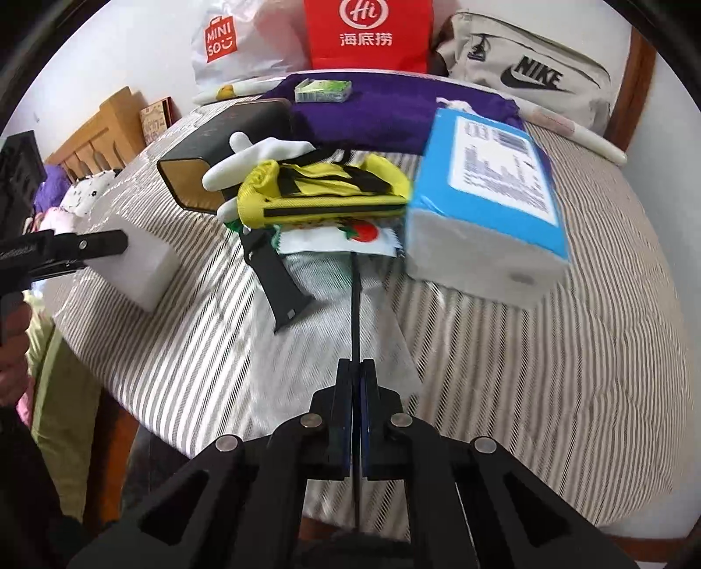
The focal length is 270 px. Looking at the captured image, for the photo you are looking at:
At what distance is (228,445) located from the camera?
62mm

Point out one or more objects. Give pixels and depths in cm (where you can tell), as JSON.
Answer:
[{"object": "blue tissue pack", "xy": [486, 197], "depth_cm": 11.4}, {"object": "white glove", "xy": [259, 158], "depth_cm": 15.6}, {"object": "dark open tin", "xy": [218, 148], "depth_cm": 15.9}, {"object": "thin black strap", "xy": [356, 306], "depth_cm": 14.6}, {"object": "yellow mesh pouch", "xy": [324, 197]}, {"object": "strawberry-print cloth", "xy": [345, 238], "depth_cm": 13.9}]

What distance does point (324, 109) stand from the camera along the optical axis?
302 millimetres

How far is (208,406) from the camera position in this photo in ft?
0.418

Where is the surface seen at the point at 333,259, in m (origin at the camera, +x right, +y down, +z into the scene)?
(-0.014, -0.022, 0.157)

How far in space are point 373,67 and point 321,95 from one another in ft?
0.575

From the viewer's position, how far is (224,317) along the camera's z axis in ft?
0.509

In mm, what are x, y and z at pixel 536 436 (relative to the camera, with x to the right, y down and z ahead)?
(102, 78, 112)

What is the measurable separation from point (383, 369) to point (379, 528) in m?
0.086

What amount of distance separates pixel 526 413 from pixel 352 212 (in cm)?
14.8

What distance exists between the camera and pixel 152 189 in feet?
0.814

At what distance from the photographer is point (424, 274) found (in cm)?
15.3

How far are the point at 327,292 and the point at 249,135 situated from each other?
15.2 centimetres

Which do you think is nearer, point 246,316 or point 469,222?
point 469,222

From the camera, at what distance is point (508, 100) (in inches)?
9.34

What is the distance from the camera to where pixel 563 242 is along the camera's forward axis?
10.2cm

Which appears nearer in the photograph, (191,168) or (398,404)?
(398,404)

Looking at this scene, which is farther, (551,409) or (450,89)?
(450,89)
